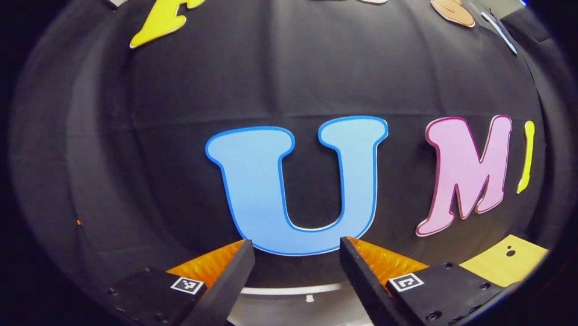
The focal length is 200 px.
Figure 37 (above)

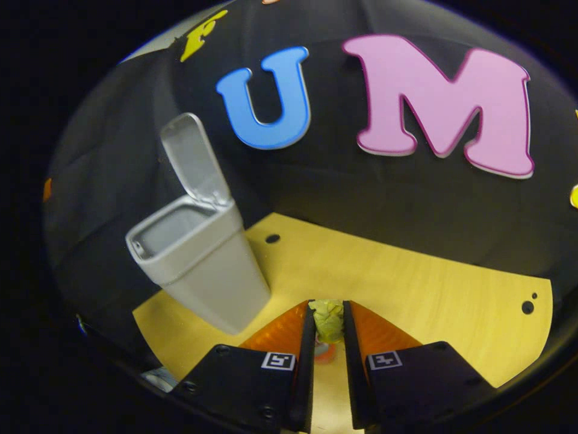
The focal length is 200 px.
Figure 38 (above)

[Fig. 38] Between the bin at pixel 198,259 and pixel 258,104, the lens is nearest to the bin at pixel 198,259.
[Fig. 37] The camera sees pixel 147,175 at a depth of 36.2 cm.
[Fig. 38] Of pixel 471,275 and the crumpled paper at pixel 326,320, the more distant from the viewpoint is pixel 471,275.
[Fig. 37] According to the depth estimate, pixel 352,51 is 30.2 cm from the camera.
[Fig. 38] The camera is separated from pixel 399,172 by 33.5 cm.
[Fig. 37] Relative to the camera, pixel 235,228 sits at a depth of 36.7 cm.
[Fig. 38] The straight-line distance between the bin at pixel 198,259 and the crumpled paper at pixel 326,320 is 23.8 cm.
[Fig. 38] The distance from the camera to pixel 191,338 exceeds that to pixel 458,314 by 12.8 cm.
